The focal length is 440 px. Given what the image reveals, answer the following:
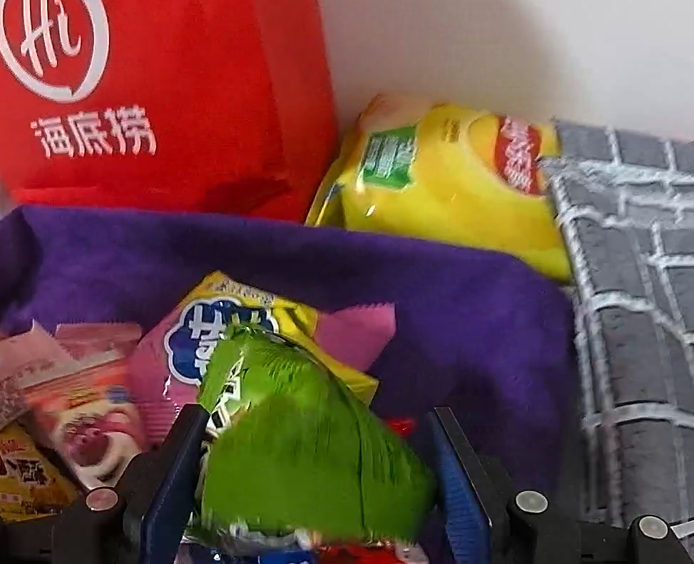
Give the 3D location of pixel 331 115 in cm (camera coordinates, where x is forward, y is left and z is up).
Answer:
(27.5, 0.9, 11.0)

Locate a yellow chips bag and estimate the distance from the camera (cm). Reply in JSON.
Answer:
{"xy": [451, 180], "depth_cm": 21.9}

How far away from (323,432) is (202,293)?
7.7cm

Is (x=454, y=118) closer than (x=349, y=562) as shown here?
No

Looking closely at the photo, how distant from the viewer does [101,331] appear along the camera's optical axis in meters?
0.190

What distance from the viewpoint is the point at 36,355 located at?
0.531ft

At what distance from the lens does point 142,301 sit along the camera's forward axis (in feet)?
0.752

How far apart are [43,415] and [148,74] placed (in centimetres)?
15.4

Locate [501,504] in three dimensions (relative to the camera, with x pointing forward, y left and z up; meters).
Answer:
(0.074, -0.031, -0.042)

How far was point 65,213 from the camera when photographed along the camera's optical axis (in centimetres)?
24.0

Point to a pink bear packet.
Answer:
(86, 430)

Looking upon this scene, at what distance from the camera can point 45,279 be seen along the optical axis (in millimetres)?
249

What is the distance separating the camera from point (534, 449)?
0.139m

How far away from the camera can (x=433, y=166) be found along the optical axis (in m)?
0.222

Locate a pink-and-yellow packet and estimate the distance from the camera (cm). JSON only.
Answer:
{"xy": [230, 330], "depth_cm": 12.4}

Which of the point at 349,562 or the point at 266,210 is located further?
the point at 266,210

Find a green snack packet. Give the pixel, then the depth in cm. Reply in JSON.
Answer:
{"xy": [309, 438], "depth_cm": 8.9}

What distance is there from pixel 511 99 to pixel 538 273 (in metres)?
0.146

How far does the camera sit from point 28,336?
0.169 meters

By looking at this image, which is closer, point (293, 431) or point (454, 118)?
point (293, 431)

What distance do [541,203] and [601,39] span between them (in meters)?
0.135
